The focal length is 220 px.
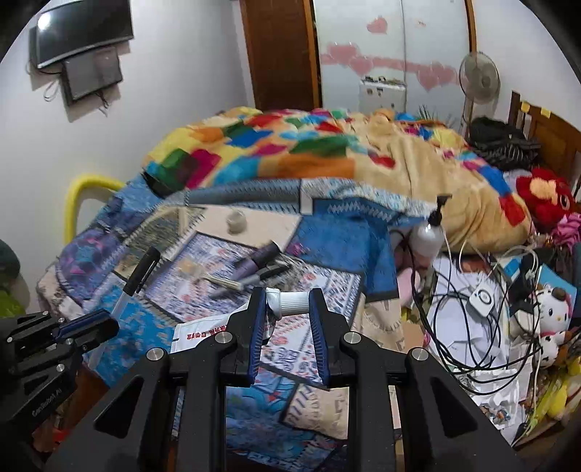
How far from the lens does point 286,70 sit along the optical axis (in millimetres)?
2100

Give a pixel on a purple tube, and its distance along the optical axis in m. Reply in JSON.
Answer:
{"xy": [256, 260], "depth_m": 0.329}

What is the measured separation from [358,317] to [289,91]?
9.110ft

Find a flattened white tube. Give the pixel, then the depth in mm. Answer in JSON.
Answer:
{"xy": [287, 300], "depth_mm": 119}

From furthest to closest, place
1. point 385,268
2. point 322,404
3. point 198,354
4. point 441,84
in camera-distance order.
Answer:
point 441,84 → point 385,268 → point 322,404 → point 198,354

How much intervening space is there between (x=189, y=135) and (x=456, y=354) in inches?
40.04

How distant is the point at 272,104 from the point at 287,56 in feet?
2.240

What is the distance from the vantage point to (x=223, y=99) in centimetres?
202.7

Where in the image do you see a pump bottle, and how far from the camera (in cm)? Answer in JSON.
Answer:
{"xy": [429, 236], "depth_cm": 34.0}

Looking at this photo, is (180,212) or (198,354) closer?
(198,354)

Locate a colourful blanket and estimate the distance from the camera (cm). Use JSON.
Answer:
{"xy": [291, 149], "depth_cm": 54.5}

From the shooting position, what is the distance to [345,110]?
3.444 ft

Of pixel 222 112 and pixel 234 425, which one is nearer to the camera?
pixel 234 425

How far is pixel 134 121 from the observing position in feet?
3.656

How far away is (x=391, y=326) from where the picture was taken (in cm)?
28.0

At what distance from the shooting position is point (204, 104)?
1766 mm

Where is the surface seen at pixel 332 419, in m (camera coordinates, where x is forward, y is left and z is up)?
(0.184, -0.053, -0.198)

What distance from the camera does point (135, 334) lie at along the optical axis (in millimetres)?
277

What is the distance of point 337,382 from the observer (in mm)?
64

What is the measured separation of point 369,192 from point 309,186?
13.1 cm

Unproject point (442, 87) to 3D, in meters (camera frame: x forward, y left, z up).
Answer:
(1.263, -1.409, 1.365)
